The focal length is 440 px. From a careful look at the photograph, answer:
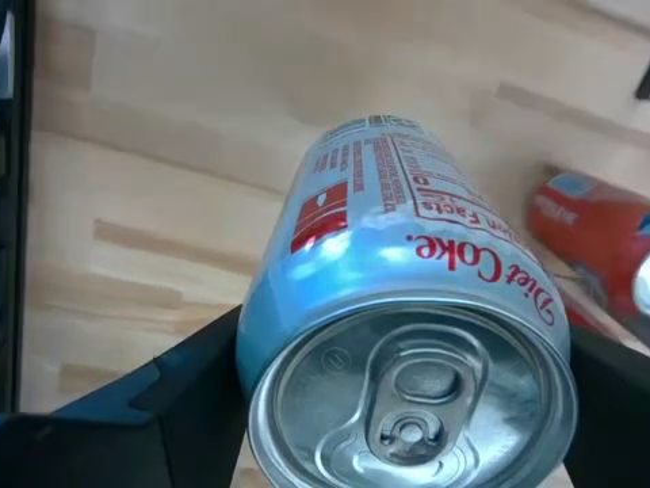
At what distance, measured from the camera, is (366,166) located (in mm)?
99

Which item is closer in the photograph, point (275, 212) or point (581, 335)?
point (581, 335)

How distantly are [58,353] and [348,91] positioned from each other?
315 mm

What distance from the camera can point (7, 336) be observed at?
340 millimetres

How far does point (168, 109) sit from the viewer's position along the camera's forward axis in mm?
304

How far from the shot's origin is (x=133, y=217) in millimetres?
331

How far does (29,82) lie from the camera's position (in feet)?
0.946

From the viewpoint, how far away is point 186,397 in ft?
0.220

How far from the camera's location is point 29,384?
1.258 ft

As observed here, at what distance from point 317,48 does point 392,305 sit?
26.7cm

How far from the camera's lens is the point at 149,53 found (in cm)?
29.1

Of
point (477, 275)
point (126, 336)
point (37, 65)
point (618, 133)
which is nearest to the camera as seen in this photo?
point (477, 275)

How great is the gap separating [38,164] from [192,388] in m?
0.312

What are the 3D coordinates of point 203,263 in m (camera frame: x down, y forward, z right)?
(0.015, 0.347, -0.093)

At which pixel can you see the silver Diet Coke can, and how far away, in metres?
[405,344], 0.071 metres

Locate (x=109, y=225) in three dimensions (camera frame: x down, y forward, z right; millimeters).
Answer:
(-13, 332, -159)

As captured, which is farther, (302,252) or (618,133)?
(618,133)

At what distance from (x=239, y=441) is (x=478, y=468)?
0.155 feet
